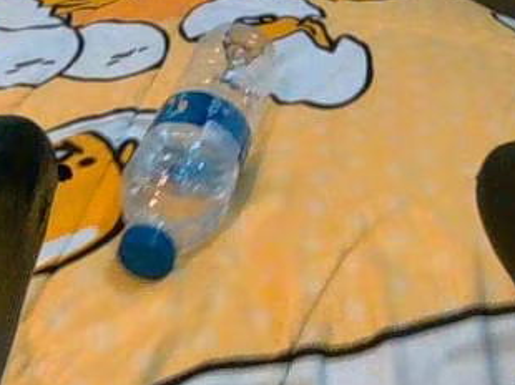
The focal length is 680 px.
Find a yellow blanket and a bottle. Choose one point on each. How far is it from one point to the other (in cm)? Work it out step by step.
Yellow blanket: at (346, 350), depth ≈ 30.3 cm
Bottle: at (180, 176), depth ≈ 37.3 cm
Gap across the image ≈ 10.6 cm
Depth gap = 37.3 - 30.3 = 7.0 cm
Distance = √(gap across the image² + depth gap²) = √(10.6² + 7.0²) = 12.7 cm
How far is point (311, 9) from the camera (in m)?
0.66
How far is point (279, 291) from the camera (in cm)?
32.9
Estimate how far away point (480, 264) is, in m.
0.35
